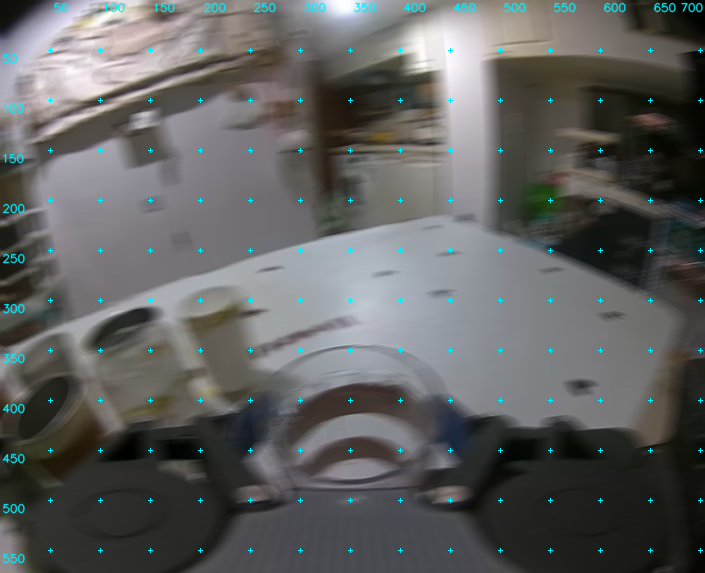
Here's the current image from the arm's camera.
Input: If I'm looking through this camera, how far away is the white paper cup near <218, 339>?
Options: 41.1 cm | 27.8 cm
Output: 27.8 cm
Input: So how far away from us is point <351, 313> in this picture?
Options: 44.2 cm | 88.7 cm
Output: 44.2 cm
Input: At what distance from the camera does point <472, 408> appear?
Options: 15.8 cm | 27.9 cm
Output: 27.9 cm
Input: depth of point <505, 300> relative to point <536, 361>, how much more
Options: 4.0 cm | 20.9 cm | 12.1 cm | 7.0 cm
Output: 12.1 cm
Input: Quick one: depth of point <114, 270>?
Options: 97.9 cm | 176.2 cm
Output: 97.9 cm
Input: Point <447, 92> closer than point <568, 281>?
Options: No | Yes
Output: No
